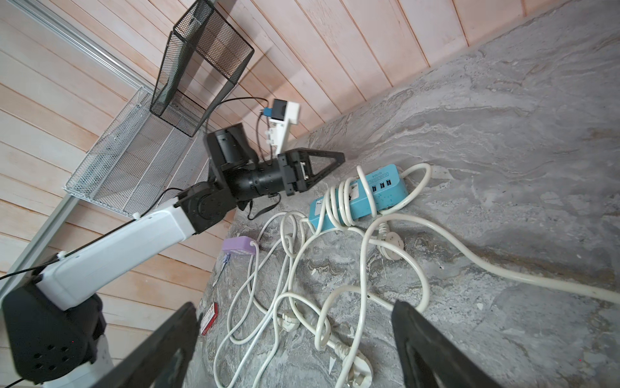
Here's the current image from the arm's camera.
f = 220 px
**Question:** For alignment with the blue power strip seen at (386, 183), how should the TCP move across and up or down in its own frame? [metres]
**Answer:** right 0.131 meters; down 0.047 meters

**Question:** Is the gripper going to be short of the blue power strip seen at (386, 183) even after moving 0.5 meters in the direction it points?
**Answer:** no

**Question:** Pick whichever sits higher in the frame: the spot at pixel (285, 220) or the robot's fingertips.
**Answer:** the spot at pixel (285, 220)

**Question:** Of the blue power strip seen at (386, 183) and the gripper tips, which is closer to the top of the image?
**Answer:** the blue power strip seen at (386, 183)

